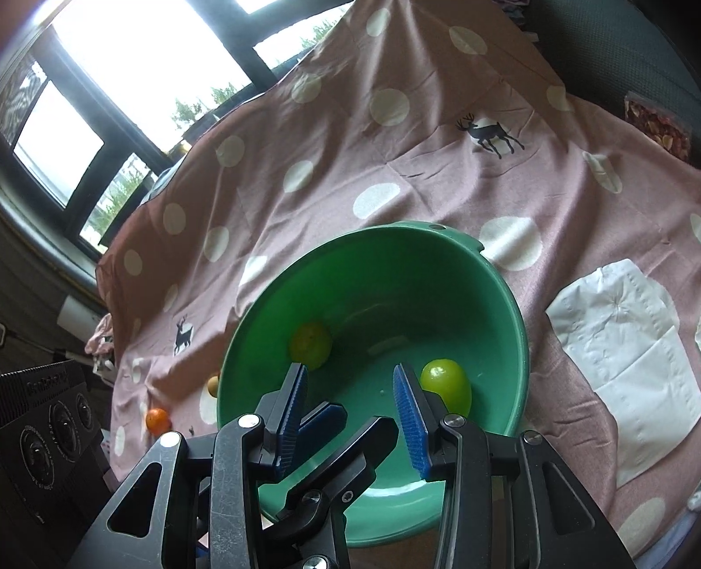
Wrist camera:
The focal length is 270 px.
**Which is the more distant of point [554, 226] and point [200, 347]?
Options: point [554, 226] | point [200, 347]**
point [200, 347]

**Find the depth of point [240, 495].
Options: 3 in | 2 in | 1 in | 5 in**
2 in

**What is the depth value of point [338, 472]?
Options: 5 in | 3 in**
3 in

**Report the depth value at point [356, 282].
Options: 30 in | 16 in | 9 in | 56 in**
9 in

**Looking at this photo, would you say point [392, 445] is nearer to the camera than point [388, 339]?
Options: No | Yes**
Yes

**Between point [392, 445] and point [240, 495], how far is it?
Options: 4 in | 3 in**
3 in

